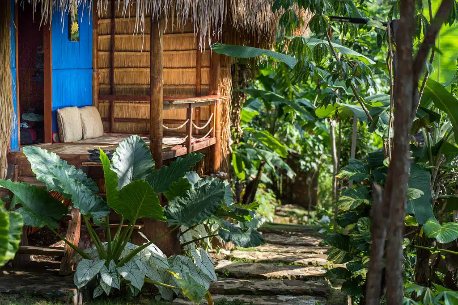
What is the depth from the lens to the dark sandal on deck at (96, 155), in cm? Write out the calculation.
Edge pixels: (87, 150), (114, 152)
Real span across the line of sight ≈ 27.1 cm
Span in pixels = √((114 − 87)² + (152 − 150)²) = 27 px
Focal length ≈ 470 px
Distance from the camera = focal length × real span / span in pixels = 470 × 27.1 / 27 = 471.7 cm
